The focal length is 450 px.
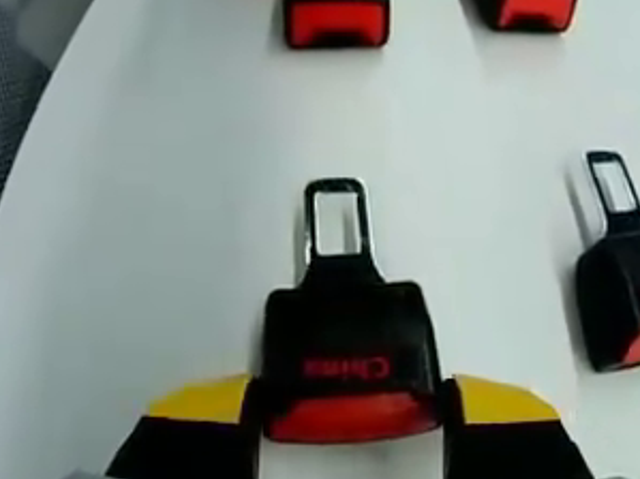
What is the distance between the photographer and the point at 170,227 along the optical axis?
17.0cm

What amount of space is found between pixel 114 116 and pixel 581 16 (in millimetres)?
277

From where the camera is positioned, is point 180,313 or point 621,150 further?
point 621,150

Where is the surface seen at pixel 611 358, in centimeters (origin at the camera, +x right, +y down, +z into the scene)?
(9.4, 4.4, 12.5)

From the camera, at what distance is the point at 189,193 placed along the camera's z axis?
177mm

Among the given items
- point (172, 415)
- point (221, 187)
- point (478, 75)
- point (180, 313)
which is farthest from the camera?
point (478, 75)

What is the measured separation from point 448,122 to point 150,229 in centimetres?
13.3

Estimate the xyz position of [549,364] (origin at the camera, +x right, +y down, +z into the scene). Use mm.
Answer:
(80, 48, 145)

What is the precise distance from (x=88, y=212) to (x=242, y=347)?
8.7 cm

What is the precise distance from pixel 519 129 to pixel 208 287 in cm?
14.8

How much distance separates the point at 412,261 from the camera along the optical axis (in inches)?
6.42

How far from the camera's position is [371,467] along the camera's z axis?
0.134 meters

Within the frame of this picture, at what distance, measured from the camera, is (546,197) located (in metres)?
0.172

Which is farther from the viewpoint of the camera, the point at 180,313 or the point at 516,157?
the point at 516,157

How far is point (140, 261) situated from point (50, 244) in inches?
1.75

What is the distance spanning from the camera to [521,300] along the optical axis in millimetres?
155

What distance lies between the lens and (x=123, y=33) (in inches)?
8.79

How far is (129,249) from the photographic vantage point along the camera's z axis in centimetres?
16.7

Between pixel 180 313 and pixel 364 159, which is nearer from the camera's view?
pixel 180 313

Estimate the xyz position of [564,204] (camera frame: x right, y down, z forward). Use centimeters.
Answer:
(10.2, -1.2, 17.1)

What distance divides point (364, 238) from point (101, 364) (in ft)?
0.347

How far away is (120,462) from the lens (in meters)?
0.072

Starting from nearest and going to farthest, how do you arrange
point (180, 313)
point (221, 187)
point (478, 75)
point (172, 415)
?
point (172, 415) → point (180, 313) → point (221, 187) → point (478, 75)
